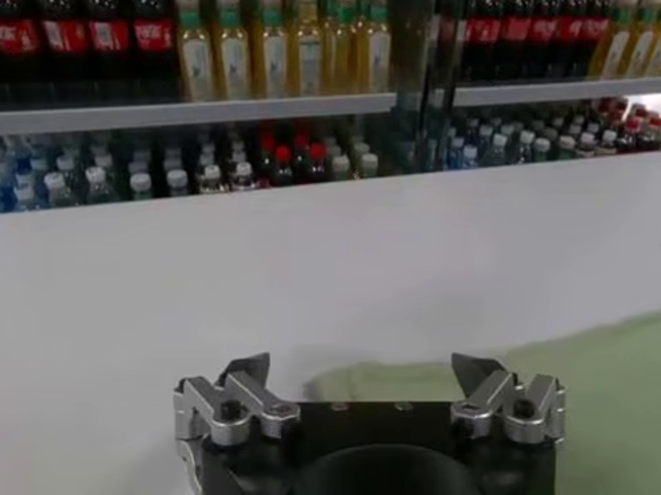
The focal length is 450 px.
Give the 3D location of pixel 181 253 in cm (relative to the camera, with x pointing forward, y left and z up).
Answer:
(32.8, 11.0, -0.5)

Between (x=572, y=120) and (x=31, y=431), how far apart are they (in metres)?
1.447

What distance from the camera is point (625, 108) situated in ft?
4.316

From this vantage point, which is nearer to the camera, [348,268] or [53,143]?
[348,268]

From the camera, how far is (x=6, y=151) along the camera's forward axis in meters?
0.984

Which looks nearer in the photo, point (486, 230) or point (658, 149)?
point (486, 230)

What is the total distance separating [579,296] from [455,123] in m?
1.012

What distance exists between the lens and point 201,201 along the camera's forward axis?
15.46 inches

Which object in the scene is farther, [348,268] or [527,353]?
[348,268]

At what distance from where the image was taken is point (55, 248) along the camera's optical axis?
0.328 metres

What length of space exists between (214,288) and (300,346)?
0.078 meters

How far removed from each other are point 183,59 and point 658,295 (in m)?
0.812

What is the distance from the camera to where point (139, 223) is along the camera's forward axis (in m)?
0.359

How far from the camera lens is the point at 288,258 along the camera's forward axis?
0.328 meters

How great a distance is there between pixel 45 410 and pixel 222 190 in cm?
76.5

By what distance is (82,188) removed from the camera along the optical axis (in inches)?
36.18

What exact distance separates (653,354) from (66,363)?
0.339 metres

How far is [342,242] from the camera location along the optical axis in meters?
0.347

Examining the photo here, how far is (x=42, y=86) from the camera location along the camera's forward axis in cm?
78.7

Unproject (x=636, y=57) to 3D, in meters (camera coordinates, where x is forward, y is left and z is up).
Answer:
(1.095, -0.762, 0.474)

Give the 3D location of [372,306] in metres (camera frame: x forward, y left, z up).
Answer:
(0.289, -0.027, -0.038)

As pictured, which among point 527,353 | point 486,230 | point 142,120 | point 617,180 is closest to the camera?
point 527,353

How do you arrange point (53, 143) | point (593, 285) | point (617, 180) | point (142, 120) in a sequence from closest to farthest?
1. point (593, 285)
2. point (617, 180)
3. point (142, 120)
4. point (53, 143)
